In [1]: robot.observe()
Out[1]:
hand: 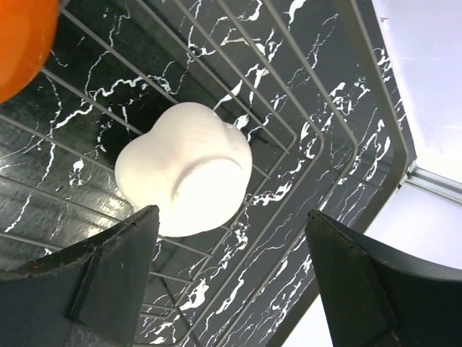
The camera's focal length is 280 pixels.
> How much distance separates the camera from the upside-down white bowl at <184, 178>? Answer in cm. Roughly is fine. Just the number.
16
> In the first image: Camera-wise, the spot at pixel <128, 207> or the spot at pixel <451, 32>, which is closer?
spot at pixel <128, 207>
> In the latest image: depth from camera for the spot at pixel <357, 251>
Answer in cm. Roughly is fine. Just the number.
9
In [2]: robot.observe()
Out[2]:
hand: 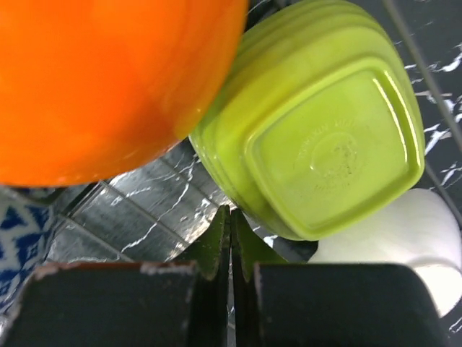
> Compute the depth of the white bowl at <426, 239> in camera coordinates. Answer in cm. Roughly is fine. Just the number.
15
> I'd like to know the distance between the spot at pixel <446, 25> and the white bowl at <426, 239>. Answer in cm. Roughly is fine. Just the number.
12
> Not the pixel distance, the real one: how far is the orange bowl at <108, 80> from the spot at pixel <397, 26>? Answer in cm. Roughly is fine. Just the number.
16
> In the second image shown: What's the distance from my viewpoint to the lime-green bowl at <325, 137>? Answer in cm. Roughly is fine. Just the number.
10
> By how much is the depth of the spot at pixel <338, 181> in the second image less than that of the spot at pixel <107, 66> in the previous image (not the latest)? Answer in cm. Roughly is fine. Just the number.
6
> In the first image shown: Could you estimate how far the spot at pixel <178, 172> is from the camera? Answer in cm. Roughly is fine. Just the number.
16
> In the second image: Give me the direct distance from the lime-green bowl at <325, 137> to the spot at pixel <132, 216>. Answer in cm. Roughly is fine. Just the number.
13
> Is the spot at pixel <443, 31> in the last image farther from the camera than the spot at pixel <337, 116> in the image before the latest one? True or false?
False
